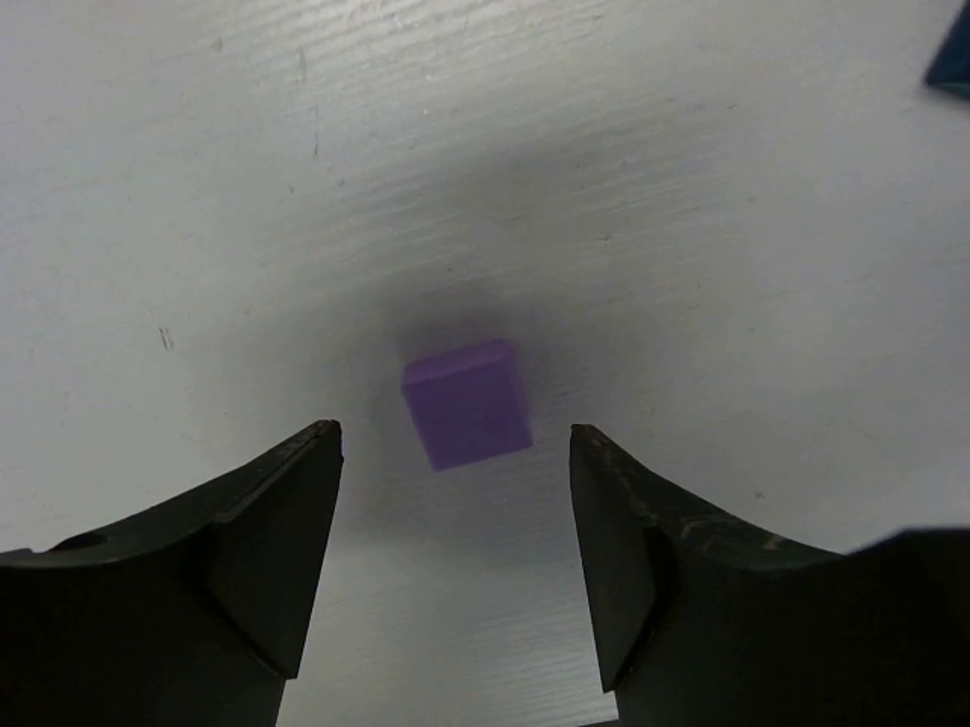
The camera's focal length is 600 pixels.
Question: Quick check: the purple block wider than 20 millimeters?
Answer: yes

